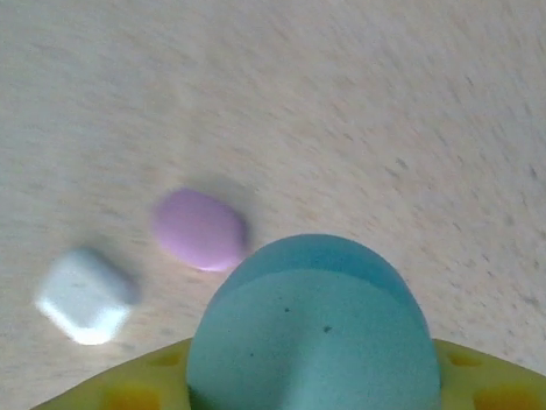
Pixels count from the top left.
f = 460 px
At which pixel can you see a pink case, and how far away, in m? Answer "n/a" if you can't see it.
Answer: x=199, y=228, 0.28 meters
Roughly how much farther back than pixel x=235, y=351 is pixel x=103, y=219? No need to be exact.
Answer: 0.25 meters
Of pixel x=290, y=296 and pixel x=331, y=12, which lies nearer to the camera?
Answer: pixel x=290, y=296
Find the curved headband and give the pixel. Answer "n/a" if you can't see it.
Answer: n/a
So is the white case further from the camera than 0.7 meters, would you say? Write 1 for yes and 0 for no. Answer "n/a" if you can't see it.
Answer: 0
